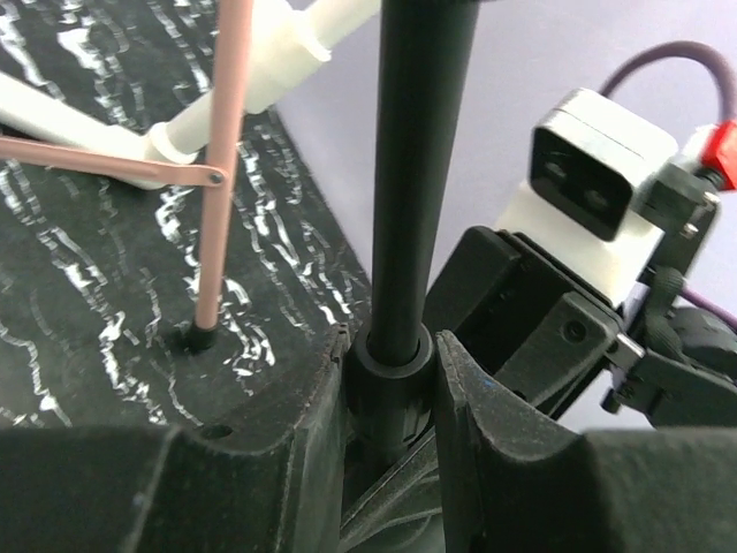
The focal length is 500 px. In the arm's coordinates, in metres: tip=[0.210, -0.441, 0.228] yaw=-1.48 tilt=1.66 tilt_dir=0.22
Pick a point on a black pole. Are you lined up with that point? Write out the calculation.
Black pole: pixel (427, 28)
Spot straight below the gripper: (28, 514)
Offset right in the picture ≈ -0.074 m (measured parallel to the ground, though from here the point appears right of the landing spot)
Offset up in the picture ≈ -0.034 m (measured parallel to the ground, though from here the point appears above the landing spot)
Picture right, in the arm's axes = (cos(yaw), sin(yaw)) = (cos(-1.48), sin(-1.48)) = (0.091, -0.996)
Picture up, in the arm's axes = (-sin(yaw), cos(yaw)) = (0.996, 0.091)
Move = offset right × picture right + offset up × picture up = -0.074 × (0.091, -0.996) + (-0.034) × (0.996, 0.091) = (-0.041, 0.071) m
New position = tip + move = (0.210, -0.441) + (-0.041, 0.071) = (0.169, -0.370) m
Distance to move = √((-0.041)² + 0.071²) = 0.082 m
Lined up (within 0.02 m)? 0.082 ≥ 0.02, so no
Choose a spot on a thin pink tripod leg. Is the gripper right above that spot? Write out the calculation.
Thin pink tripod leg: pixel (230, 69)
Spot straight below the gripper: (28, 514)
Offset right in the picture ≈ -0.073 m (measured parallel to the ground, though from here the point appears right of the landing spot)
Offset up in the picture ≈ 0.109 m
Picture right, in the arm's axes = (cos(yaw), sin(yaw)) = (cos(-1.48), sin(-1.48)) = (0.091, -0.996)
Picture up, in the arm's axes = (-sin(yaw), cos(yaw)) = (0.996, 0.091)
Move = offset right × picture right + offset up × picture up = -0.073 × (0.091, -0.996) + 0.109 × (0.996, 0.091) = (0.102, 0.083) m
New position = tip + move = (0.210, -0.441) + (0.102, 0.083) = (0.312, -0.358) m
Distance to move = √(0.102² + 0.083²) = 0.132 m
Lined up (within 0.02 m)? 0.132 ≥ 0.02, so no
